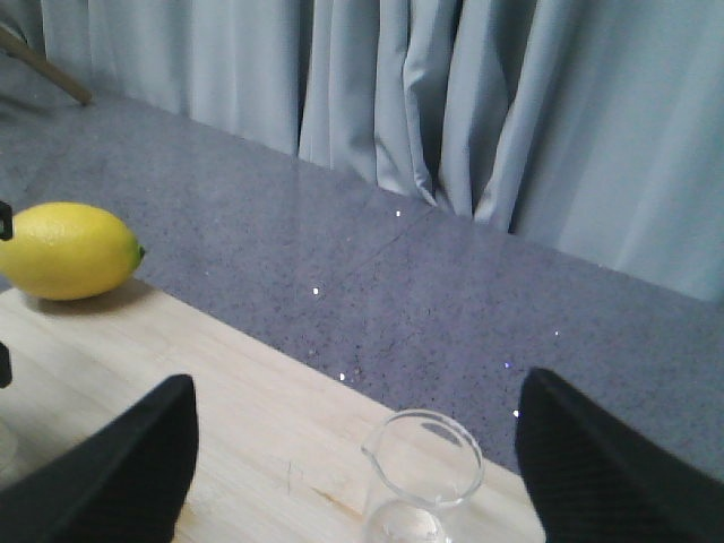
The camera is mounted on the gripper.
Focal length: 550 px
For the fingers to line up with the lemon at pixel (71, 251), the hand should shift 184 mm left.
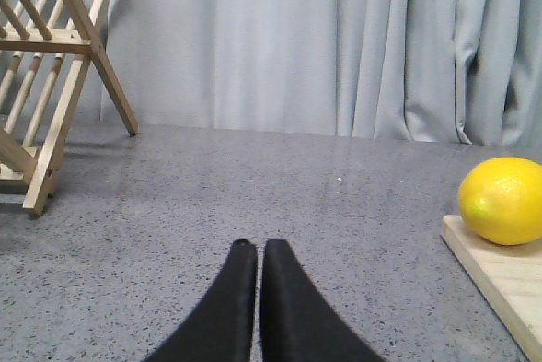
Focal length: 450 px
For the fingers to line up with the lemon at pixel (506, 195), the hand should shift 177 mm right.
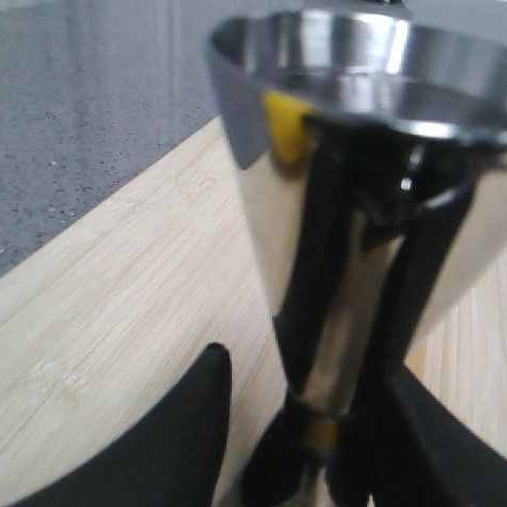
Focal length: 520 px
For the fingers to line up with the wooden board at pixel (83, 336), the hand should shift 69 mm left.
